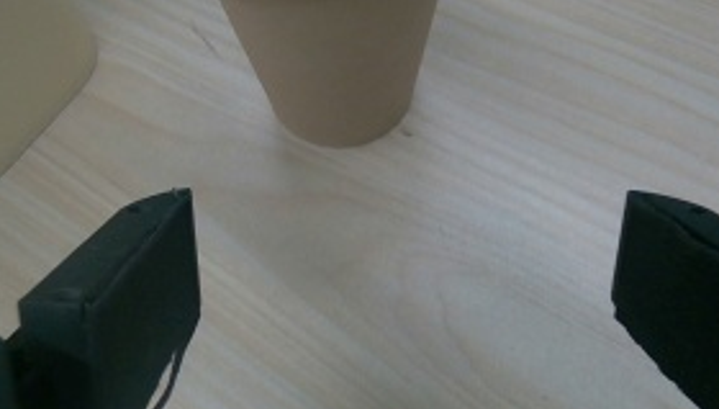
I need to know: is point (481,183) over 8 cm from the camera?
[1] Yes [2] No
[1] Yes

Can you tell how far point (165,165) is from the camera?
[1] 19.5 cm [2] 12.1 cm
[1] 19.5 cm

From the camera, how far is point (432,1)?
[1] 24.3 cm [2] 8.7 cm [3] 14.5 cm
[3] 14.5 cm

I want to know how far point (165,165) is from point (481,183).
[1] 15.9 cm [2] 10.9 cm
[2] 10.9 cm

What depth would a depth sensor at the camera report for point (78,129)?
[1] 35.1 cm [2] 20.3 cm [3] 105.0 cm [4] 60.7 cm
[2] 20.3 cm

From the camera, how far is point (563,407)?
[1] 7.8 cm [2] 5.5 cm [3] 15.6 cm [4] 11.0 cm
[3] 15.6 cm

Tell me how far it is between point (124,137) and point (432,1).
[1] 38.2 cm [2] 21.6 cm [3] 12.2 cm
[3] 12.2 cm

